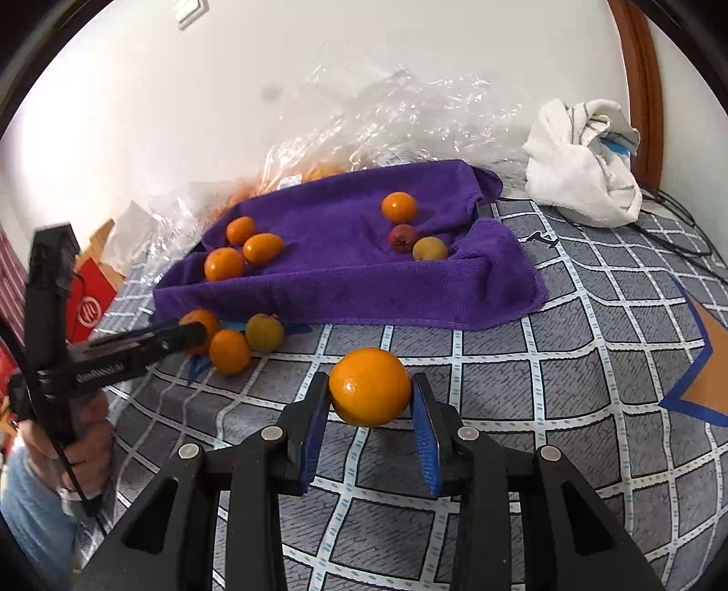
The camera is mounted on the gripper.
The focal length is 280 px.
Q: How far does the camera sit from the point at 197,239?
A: 393 millimeters.
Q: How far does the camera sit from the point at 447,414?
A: 91 millimeters.
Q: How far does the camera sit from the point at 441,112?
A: 325 millimeters.
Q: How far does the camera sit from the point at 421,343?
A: 161 millimeters.
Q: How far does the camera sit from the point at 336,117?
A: 381 millimeters.
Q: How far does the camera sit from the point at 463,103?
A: 302 millimeters.
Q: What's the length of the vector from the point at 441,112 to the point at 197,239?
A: 430 millimeters.
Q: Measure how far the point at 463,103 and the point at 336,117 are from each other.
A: 204 millimeters.
